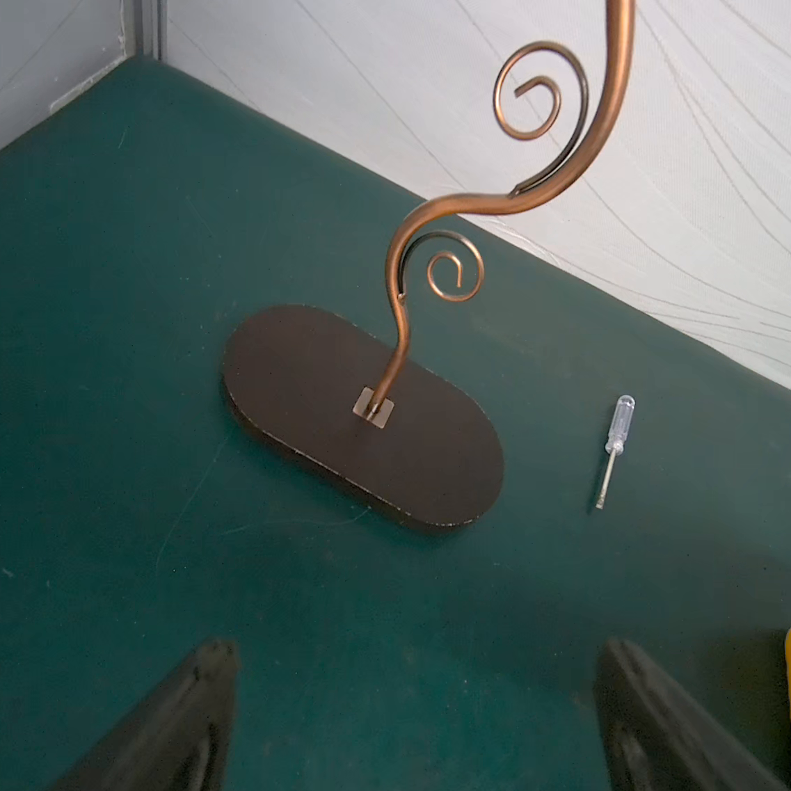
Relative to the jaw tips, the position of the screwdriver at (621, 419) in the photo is higher.
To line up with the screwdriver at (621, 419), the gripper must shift right.
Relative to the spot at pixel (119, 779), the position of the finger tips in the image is higher.
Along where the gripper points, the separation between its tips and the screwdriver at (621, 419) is 33.7 centimetres.
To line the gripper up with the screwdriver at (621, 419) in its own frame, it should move 19.8 centimetres to the right and 12.7 centimetres down.
